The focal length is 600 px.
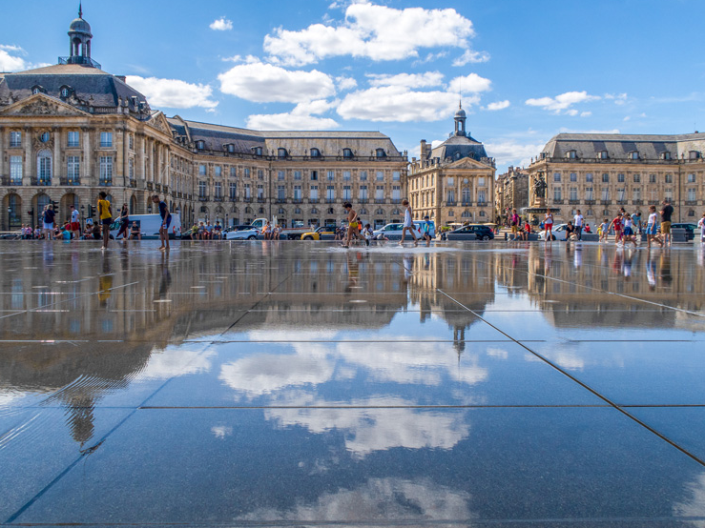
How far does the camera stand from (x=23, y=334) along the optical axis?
4.14 metres

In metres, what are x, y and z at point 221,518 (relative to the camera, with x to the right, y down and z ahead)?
(-0.36, 0.69, 1.63)

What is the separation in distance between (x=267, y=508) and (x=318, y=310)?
379 cm

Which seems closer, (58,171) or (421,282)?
(421,282)

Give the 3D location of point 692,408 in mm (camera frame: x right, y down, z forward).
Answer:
(1400, 596, 2526)

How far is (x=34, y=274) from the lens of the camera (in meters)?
9.53

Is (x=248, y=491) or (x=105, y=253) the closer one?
(x=248, y=491)

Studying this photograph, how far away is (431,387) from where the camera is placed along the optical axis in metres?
2.82

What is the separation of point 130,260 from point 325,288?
7710mm

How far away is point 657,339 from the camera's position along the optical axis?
405 cm

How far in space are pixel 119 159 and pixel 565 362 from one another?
190 feet

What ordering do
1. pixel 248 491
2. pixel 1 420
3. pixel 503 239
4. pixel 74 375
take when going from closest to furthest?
1. pixel 248 491
2. pixel 1 420
3. pixel 74 375
4. pixel 503 239

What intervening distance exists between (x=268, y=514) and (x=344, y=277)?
7.36 m

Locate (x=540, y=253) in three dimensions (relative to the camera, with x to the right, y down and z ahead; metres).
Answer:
(5.86, -0.34, 18.98)

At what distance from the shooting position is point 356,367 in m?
3.22

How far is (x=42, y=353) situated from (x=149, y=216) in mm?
39675

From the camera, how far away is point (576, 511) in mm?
1691

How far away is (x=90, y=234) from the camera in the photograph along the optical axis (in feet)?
142

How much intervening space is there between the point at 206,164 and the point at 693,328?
7548 cm

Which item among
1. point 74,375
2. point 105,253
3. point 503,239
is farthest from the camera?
point 503,239

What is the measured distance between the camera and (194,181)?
246 ft

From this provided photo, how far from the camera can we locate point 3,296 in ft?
20.9

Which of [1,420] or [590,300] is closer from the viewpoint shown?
[1,420]
